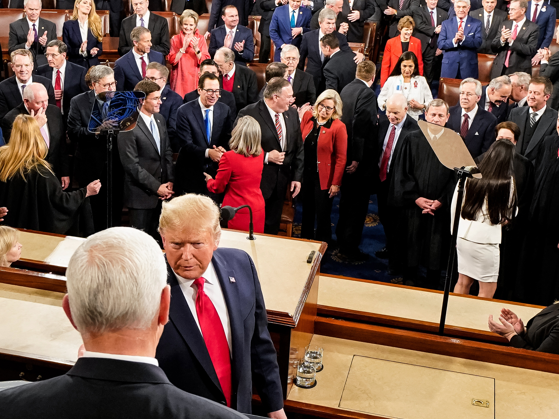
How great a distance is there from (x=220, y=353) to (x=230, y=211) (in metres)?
2.45

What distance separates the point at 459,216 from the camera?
407 centimetres

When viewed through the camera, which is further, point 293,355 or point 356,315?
point 356,315

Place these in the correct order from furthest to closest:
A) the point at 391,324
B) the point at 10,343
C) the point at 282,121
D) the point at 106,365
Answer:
1. the point at 282,121
2. the point at 391,324
3. the point at 10,343
4. the point at 106,365

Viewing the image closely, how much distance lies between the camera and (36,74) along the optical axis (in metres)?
6.83

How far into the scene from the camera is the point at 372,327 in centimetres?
337

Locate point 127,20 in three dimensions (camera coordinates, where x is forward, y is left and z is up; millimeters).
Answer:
(7974, 1537, 1912)

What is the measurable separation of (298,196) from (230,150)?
145cm

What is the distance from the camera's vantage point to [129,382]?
4.20 ft

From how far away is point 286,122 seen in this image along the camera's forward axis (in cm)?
565

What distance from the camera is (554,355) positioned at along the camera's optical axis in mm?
3206

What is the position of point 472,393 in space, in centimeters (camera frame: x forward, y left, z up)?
(305, -73, -70)

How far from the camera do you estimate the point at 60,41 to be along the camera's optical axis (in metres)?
6.34

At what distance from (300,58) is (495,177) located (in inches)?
155

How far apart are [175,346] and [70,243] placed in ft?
6.52

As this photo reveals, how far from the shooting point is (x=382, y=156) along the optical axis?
604 cm

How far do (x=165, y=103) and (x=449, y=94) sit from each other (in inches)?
101

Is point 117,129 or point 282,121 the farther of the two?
point 282,121

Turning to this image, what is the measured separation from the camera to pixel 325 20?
7359 millimetres

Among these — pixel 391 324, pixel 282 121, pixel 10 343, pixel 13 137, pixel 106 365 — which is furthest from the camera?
pixel 282 121

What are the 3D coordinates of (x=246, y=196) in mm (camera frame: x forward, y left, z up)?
(4878, 205, 78)

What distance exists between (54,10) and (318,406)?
24.9 ft
